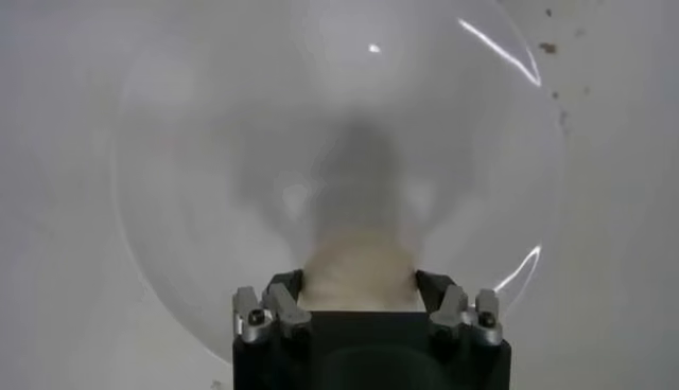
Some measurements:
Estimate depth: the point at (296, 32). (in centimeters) Roughly 25.5 cm.
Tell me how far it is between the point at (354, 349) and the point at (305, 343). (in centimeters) Roughly 2.2 cm.
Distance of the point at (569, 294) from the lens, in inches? Looks like 11.1 in.
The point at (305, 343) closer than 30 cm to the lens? yep
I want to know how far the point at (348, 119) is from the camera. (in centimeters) 26.3 cm or so.
